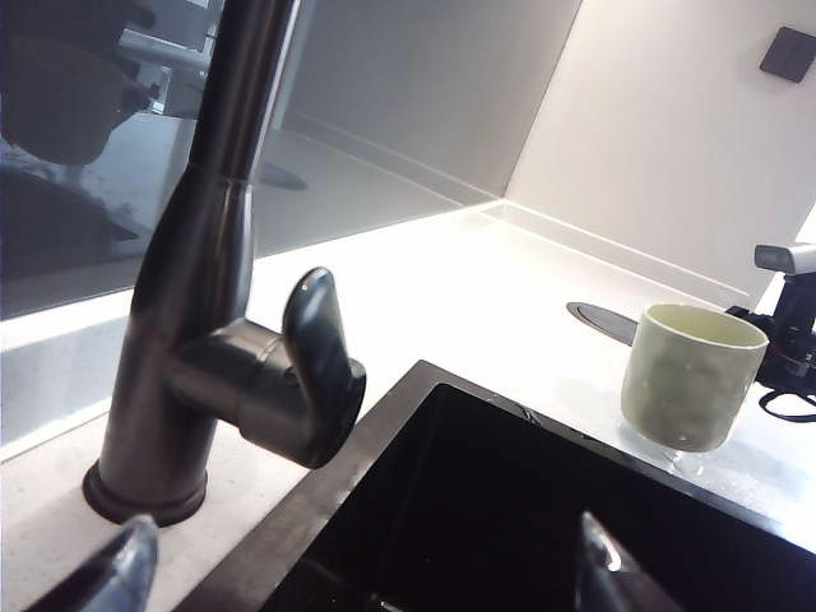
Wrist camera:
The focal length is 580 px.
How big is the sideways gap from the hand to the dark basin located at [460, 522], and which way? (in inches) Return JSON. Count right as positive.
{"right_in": 1.6}
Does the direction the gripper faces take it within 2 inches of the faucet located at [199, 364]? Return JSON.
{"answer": false}
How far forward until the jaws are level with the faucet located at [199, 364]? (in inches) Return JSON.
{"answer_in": 4.3}
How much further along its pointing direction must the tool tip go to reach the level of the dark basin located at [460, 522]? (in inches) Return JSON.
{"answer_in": 10.1}
